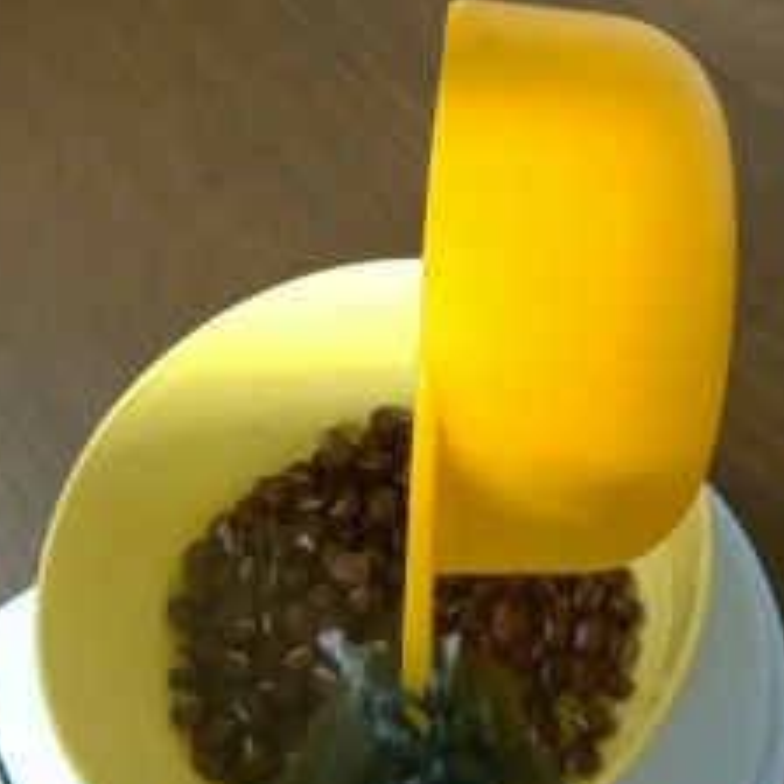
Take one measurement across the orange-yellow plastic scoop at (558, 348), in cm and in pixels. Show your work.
Physical size ≈ 2.9 cm
Endpoints: (422, 341), (726, 358)
Size in the image = √((726 - 422)² + (358 - 341)²) = 304 px
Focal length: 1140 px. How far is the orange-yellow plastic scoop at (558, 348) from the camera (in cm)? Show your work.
Distance from the camera = focal length × physical size / size in the image = 1140 × 2.9 / 304 = 10.9 cm
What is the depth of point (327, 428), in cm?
25.2
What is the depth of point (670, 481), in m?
0.105
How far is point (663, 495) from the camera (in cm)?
10.5
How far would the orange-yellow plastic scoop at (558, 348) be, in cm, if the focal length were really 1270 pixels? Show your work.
Distance from the camera = focal length × physical size / size in the image = 1270 × 2.9 / 304 = 12.1 cm
